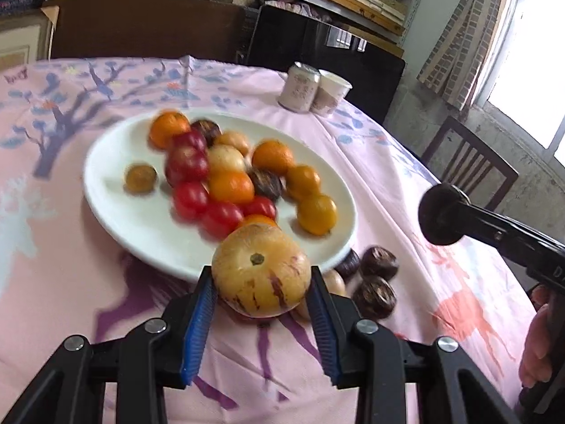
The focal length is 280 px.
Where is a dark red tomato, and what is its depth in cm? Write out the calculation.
Pixel: (222, 217)
Edge pixels: (210, 235), (231, 203)
Size in the image = sqrt((231 - 210)^2 + (235 - 203)^2) = 38 px
Physical size: about 2.9 cm
Depth = focal length * physical size / size in the image = 280 * 2.9 / 38 = 21.4 cm
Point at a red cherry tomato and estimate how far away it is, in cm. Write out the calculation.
Pixel: (262, 207)
Edge pixels: (244, 204), (276, 209)
Size in the image = sqrt((276 - 244)^2 + (209 - 204)^2) = 32 px
Physical size: about 2.6 cm
Depth = focal length * physical size / size in the image = 280 * 2.6 / 32 = 22.8 cm
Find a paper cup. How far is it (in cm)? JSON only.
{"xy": [332, 89], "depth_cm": 50.2}
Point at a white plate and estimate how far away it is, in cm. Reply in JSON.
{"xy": [145, 225], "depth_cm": 20.3}
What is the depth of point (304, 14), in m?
1.12
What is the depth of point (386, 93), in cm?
144.7
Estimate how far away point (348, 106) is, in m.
0.63
